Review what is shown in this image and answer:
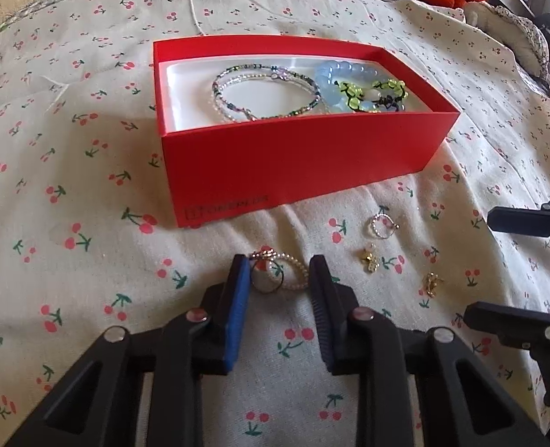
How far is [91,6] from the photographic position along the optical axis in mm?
190

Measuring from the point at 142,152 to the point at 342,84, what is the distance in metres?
0.12

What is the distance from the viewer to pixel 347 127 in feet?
0.36

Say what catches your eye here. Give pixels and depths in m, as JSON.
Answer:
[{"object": "red box", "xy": [289, 165], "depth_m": 0.117}]

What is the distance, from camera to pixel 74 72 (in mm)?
161

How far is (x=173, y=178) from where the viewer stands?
97 millimetres

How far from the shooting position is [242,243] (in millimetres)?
131

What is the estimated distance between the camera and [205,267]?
0.12 meters

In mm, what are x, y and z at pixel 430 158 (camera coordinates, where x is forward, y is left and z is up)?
(172, -114, 45)

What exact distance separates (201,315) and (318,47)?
0.18 m

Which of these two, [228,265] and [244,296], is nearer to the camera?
[244,296]

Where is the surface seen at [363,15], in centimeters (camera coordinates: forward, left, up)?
(32.4, -14.3, 32.7)

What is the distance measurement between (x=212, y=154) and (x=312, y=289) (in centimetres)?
6.6

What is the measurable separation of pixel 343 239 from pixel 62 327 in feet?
0.48

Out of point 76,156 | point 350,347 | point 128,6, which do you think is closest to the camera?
point 350,347

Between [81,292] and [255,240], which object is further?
[255,240]

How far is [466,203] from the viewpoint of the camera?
6.25 inches

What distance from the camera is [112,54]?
0.585 feet
